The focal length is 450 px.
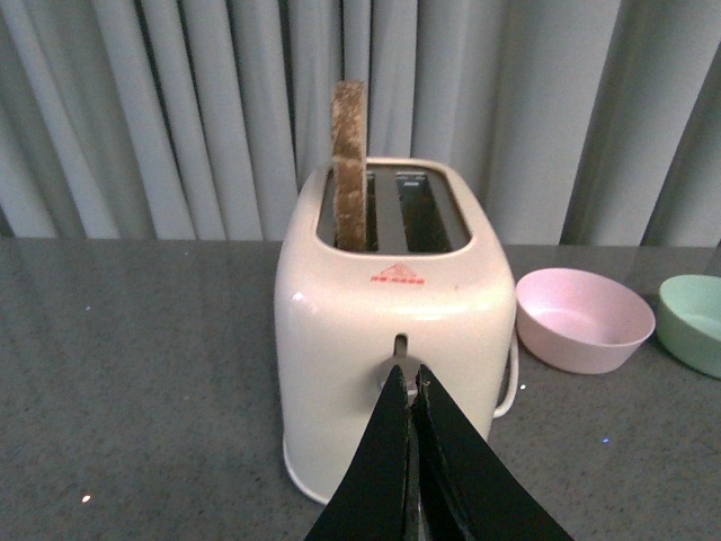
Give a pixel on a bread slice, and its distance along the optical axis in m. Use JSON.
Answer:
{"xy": [350, 163], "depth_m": 0.255}

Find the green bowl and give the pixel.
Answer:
(693, 321)

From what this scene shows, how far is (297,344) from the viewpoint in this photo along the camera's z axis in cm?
21.4

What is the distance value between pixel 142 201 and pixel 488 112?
450 millimetres

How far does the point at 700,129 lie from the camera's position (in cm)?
52.7

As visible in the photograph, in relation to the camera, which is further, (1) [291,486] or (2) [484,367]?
(1) [291,486]

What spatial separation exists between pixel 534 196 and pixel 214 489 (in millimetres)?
478

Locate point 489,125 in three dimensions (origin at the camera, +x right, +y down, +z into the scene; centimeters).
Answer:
(15.8, -18.5, 54.9)

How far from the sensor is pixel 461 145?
54.7cm

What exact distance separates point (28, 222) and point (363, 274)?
1.894 feet

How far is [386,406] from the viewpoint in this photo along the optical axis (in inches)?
3.19

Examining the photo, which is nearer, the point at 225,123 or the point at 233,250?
the point at 225,123

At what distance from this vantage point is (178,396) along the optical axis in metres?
0.36

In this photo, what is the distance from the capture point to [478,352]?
213 mm

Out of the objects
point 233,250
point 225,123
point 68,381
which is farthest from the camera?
point 233,250

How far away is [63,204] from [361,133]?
0.51m

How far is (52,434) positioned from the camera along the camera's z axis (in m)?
0.33

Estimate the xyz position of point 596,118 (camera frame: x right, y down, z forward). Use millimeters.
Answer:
(285, -191, 538)

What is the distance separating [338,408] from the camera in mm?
224
